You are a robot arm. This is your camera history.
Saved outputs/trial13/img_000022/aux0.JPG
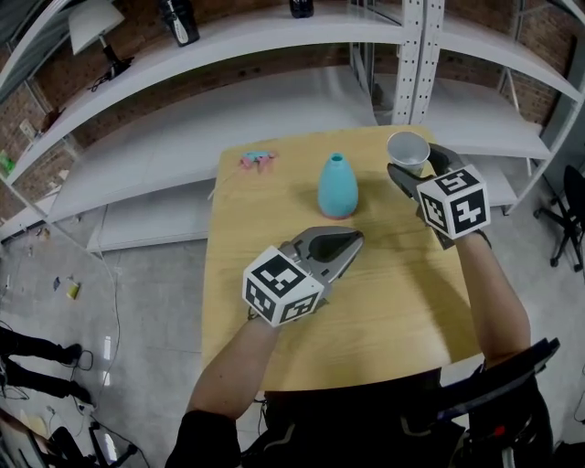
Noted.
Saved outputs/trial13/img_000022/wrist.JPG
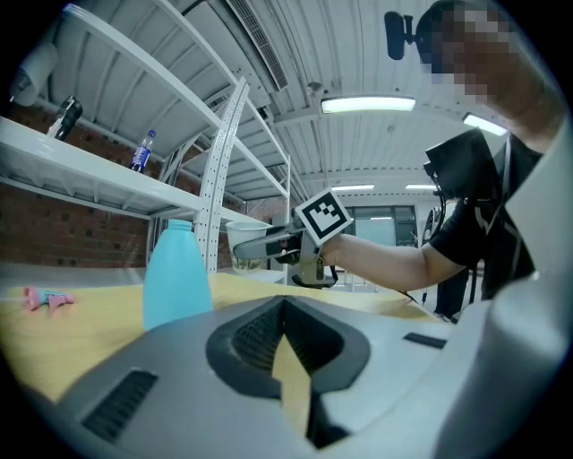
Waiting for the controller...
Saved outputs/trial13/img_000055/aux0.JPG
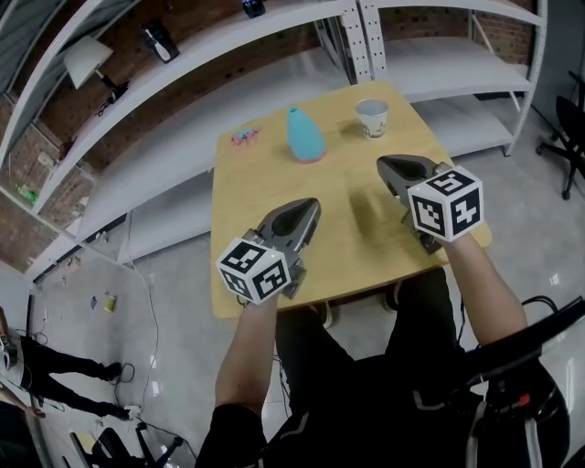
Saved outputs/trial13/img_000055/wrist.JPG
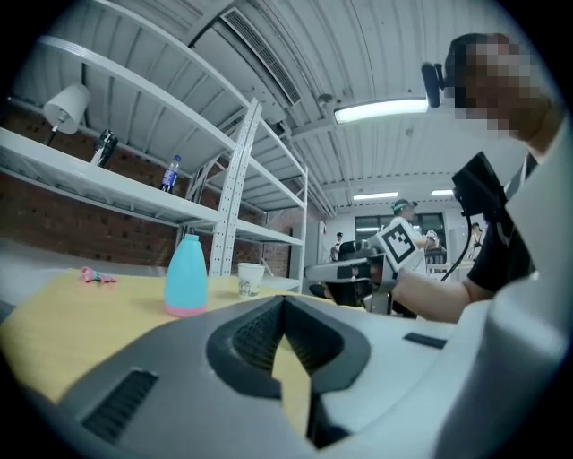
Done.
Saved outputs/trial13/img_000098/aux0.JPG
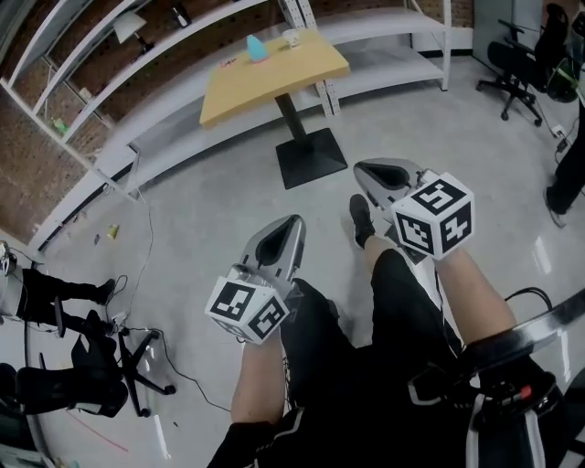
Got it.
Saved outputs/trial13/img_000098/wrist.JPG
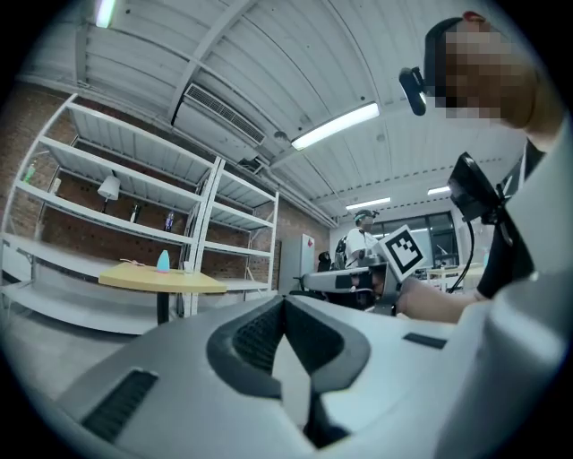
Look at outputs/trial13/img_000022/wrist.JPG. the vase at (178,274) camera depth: 0.4 feet
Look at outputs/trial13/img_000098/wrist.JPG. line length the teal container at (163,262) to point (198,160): 3.5 feet
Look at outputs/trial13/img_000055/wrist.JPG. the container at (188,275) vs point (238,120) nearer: the container at (188,275)
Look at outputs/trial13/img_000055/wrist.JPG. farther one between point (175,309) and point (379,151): point (379,151)
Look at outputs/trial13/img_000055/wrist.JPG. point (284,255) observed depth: 7.8 feet
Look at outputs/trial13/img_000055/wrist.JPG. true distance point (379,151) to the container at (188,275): 10.5 feet
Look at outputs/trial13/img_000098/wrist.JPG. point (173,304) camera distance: 4.1 feet
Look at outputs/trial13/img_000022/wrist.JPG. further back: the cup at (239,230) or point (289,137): point (289,137)
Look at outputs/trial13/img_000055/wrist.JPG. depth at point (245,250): 5.2 feet
